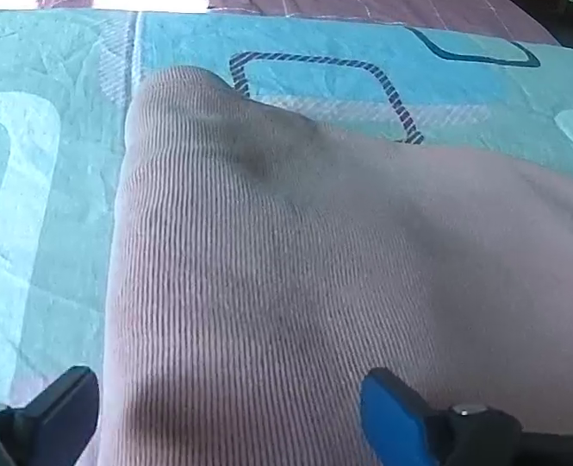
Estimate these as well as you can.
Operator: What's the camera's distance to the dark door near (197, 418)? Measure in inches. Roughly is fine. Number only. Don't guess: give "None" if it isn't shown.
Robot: None
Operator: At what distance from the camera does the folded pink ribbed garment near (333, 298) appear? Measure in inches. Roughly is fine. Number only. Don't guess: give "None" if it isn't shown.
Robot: 8
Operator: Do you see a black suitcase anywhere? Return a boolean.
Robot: false
